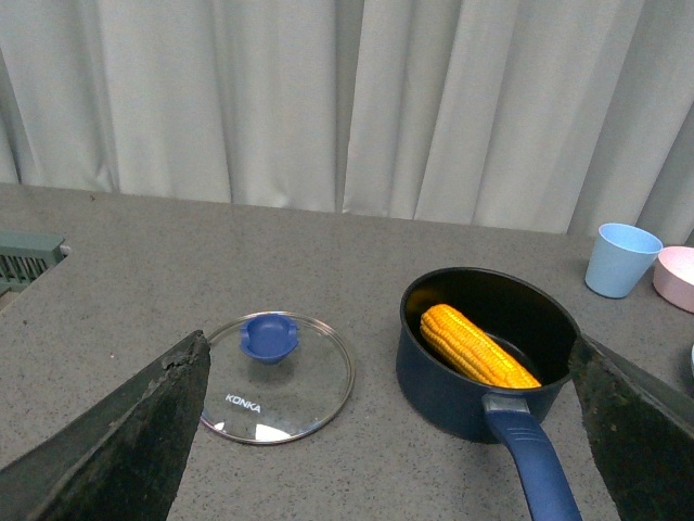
Aligning the TCP with the corn requires a shift to the right.
For the fingertips to be even with the corn, the arm must advance 25.0cm.
